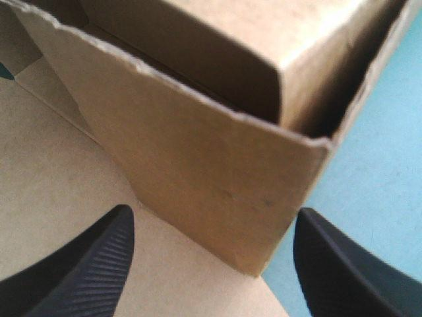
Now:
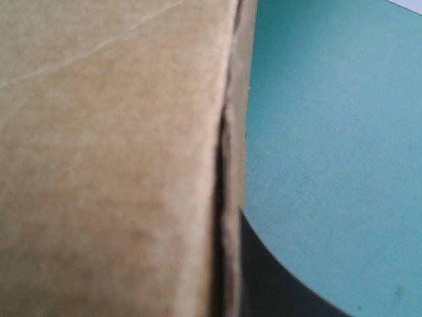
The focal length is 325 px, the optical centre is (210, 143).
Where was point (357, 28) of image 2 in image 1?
out of view
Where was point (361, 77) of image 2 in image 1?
out of view
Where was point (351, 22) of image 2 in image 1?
out of view
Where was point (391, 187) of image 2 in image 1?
out of view
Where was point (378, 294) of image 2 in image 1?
out of view
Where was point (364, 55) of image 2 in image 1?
out of view
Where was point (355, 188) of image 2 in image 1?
out of view
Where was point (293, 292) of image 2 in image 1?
on the gripper
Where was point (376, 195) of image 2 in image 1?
out of view
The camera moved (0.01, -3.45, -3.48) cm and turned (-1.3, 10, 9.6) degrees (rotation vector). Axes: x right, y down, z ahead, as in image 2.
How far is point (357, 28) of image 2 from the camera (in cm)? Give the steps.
Same point in image 1: out of view, so can't triangulate
Depth ≈ 41.6 cm
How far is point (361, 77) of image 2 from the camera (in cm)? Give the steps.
Same point in image 1: out of view, so can't triangulate
Depth ≈ 37.6 cm
